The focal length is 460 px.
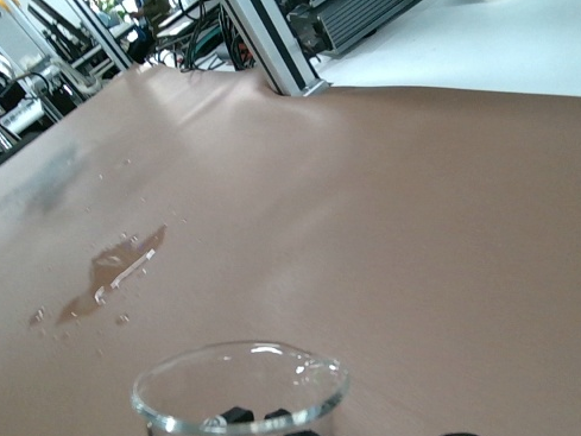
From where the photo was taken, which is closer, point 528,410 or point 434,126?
point 528,410

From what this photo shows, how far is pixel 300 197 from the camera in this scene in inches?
14.80

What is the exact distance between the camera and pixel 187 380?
200 mm

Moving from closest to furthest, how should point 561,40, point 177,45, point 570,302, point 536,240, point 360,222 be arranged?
point 570,302
point 536,240
point 360,222
point 561,40
point 177,45

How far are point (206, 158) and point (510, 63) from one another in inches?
13.10

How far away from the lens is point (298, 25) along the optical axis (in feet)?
2.044

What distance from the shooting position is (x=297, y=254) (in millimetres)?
322

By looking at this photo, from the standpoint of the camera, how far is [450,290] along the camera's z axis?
23.3cm

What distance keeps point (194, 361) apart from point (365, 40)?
0.511 m

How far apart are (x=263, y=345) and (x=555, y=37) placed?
34.3 cm

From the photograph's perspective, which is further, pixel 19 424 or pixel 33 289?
pixel 33 289

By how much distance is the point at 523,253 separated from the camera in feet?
0.743

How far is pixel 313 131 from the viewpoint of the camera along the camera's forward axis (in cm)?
45.5

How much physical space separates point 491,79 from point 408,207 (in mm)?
162

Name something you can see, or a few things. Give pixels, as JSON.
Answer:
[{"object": "clear glass beaker", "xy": [239, 393]}]

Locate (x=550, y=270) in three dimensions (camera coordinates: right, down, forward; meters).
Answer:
(0.122, 0.025, 0.212)

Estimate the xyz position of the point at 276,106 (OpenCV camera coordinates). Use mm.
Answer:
(-17, -132, 553)

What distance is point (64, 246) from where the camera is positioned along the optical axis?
58.4 cm
